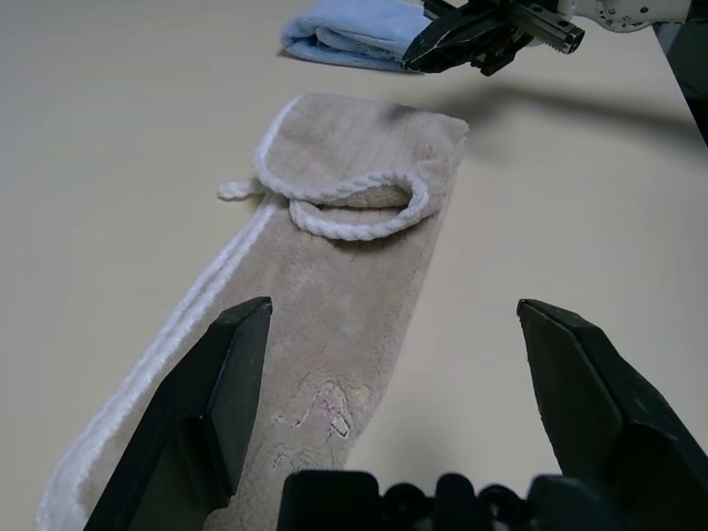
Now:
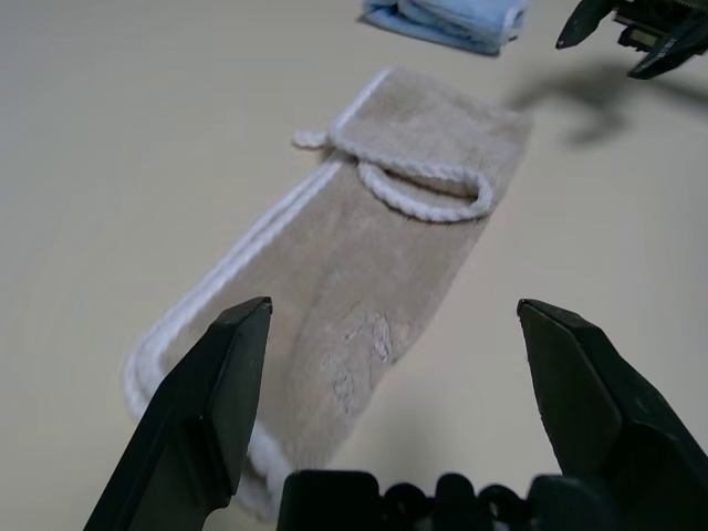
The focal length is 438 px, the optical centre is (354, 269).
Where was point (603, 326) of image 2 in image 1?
hidden
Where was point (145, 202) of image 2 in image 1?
[58, 290]
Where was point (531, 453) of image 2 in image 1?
hidden
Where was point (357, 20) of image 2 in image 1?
[278, 54]
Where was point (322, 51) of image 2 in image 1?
[243, 92]
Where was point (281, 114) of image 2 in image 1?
[204, 166]
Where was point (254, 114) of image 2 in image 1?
[175, 170]
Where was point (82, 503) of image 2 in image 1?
out of view
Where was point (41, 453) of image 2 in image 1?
out of view
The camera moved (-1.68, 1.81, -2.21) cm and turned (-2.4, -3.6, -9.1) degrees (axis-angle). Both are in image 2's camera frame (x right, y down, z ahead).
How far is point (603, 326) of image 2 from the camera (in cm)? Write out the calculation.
Match in image 1: hidden, so can't triangulate
Estimated depth: about 23.6 cm
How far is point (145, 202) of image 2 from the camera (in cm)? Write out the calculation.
Match in image 1: (58, 290)
Lens distortion: small
Without the rotation = (58, 290) rotated by (2.4, 3.6, 9.1) degrees = (98, 228)
Shift in x = 98 - 145 = -47 px
Pixels from centre = 98 - 354 = -256 px
Depth = (focal length * move right - pixels from centre * move ahead) / shift = (438 * (-1.68) - (-256) * (-2.21)) / (-47) = (-735.84 - 565.76) / (-47) = -1301.6 / (-47) = 27.7 cm
